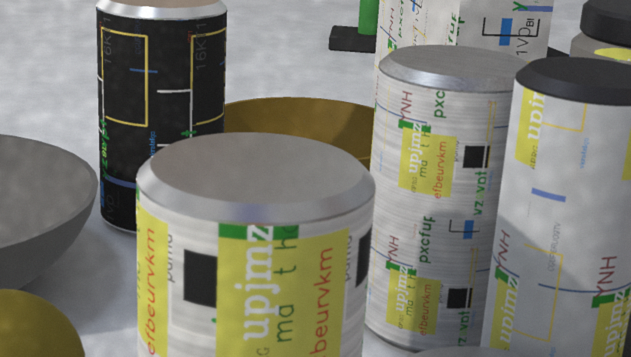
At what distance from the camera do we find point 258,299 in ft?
0.915

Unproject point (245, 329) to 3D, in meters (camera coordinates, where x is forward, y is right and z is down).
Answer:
(0.282, -0.020, 0.044)

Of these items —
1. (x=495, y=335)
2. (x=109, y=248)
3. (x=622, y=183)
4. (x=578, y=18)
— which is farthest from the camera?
(x=578, y=18)

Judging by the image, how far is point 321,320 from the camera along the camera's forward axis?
11.37 inches

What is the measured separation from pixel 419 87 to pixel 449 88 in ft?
0.039

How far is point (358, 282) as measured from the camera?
11.77 inches

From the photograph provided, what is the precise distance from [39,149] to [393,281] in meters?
0.206

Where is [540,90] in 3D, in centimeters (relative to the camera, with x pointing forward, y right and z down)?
(33.0, 7.6, -3.0)

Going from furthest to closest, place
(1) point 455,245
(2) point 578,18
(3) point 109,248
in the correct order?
(2) point 578,18
(3) point 109,248
(1) point 455,245

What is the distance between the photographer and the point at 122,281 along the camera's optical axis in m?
0.466

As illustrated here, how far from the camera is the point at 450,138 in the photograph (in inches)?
14.94

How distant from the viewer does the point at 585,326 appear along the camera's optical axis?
349 mm

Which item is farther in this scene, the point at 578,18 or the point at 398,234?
the point at 578,18

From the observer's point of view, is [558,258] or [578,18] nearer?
[558,258]

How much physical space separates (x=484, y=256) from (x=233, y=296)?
5.99 inches

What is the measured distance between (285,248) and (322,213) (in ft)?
0.047

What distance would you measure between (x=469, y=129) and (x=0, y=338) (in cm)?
18.7

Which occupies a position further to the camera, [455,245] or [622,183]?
[455,245]

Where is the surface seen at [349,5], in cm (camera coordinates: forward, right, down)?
(119.9, 4.1, -21.2)

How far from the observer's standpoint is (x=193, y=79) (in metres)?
0.487

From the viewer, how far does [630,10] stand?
47.0cm

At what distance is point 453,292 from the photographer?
1.319 ft

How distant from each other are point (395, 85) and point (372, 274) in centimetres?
8.5
